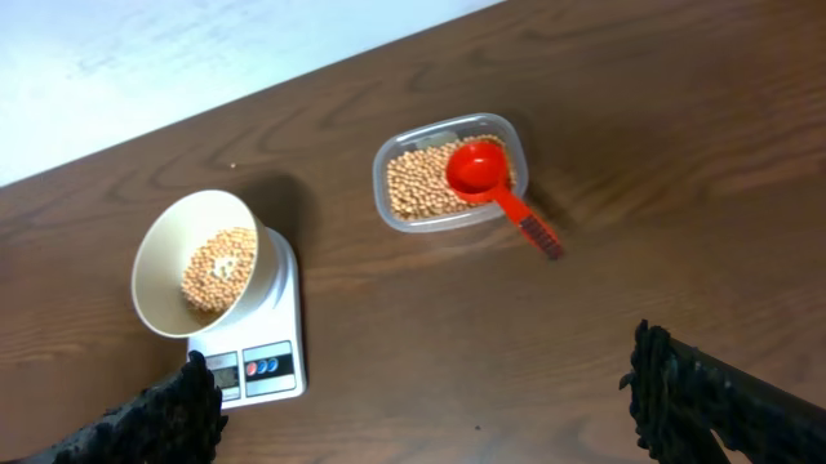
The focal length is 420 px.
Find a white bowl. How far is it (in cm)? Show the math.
Location: (211, 212)
Edge pixels: (131, 298), (265, 231)
Span in pixels = sqrt((265 - 131)**2 + (298 - 231)**2) = 150 px
Actual span ~ 17.2 cm
Distance from the camera = focal length * actual span / span in pixels = 420 * 17.2 / 150 = 48.2 cm
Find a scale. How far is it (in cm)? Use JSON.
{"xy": [253, 352], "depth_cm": 49.4}
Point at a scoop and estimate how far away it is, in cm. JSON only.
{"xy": [478, 165], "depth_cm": 45.4}
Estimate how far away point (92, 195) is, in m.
0.701
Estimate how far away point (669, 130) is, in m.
0.463
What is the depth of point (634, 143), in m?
0.469
